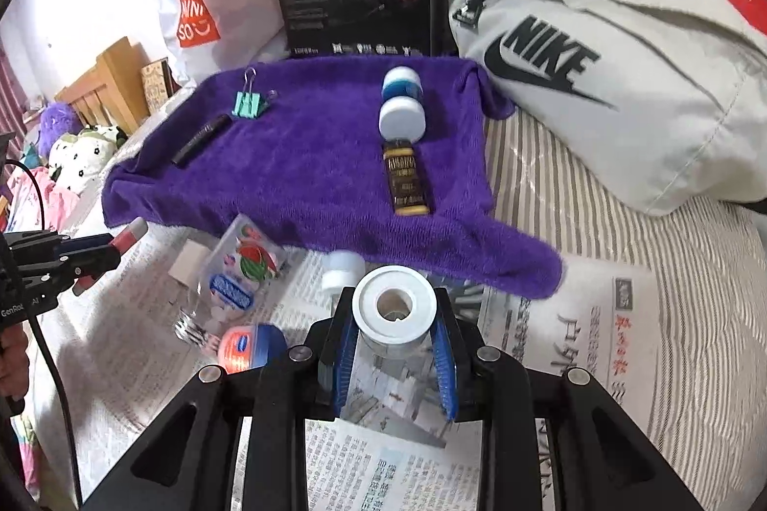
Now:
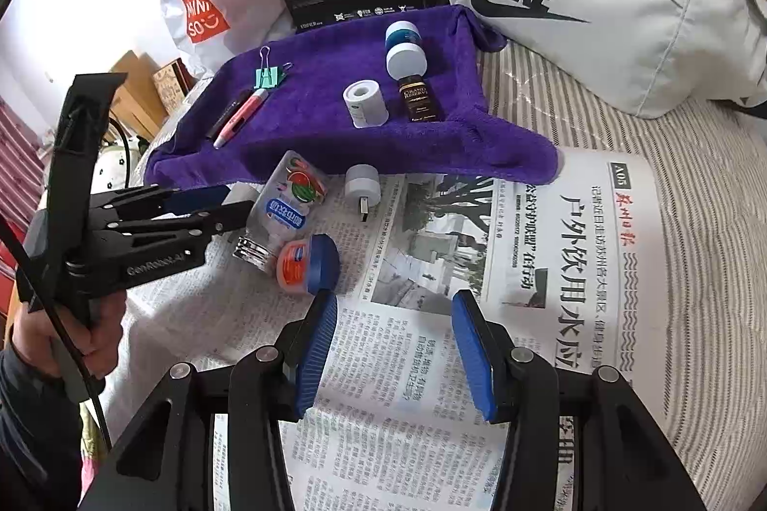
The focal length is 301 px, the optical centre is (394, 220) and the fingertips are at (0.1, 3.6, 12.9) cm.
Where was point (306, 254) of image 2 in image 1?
[250, 345]
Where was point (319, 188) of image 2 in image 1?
[272, 264]
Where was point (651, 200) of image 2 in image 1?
[651, 323]
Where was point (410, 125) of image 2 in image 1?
[397, 217]
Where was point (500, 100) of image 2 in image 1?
[502, 183]
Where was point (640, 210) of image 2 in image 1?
[638, 335]
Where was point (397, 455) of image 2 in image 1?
out of view
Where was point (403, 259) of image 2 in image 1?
[368, 371]
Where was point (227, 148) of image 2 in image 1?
[188, 183]
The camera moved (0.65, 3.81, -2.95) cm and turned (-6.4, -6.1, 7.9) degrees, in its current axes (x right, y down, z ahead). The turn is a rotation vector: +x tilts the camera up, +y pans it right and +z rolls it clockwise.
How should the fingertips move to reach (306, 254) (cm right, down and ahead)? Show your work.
Same point in image 1: (250, 345)
Lens distortion: too large to triangulate
Estimated depth ~ 16.8 cm
Right of the camera ~ -5.1 cm
Down from the camera ~ 2.0 cm
Offset = (right, down, depth) - fingertips = (-5.1, 2.0, 16.8) - (0.1, 3.6, 12.9) = (-5.2, -1.6, 3.9) cm
If I closed now, would that point be between the fingertips? no
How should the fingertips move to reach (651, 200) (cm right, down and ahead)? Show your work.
Same point in image 1: (651, 323)
Lens distortion: too large to triangulate
Estimated depth ~ 14.0 cm
Right of the camera ~ 16.4 cm
Down from the camera ~ -1.2 cm
Offset = (right, down, depth) - fingertips = (16.4, -1.2, 14.0) - (0.1, 3.6, 12.9) = (16.3, -4.8, 1.1) cm
If I closed now, would that point be between the fingertips? no
